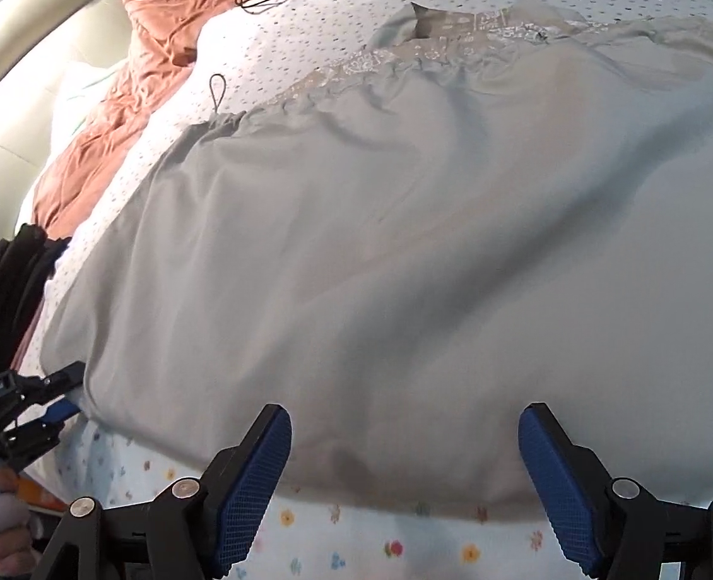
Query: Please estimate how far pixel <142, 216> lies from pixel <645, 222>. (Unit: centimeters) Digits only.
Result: 38.8
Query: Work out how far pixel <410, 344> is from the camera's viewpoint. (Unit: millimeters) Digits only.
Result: 145
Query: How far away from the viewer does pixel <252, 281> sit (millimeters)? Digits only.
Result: 216
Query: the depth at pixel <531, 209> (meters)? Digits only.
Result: 0.149
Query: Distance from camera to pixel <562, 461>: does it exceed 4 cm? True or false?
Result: true
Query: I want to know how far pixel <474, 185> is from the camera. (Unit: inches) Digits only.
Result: 7.1
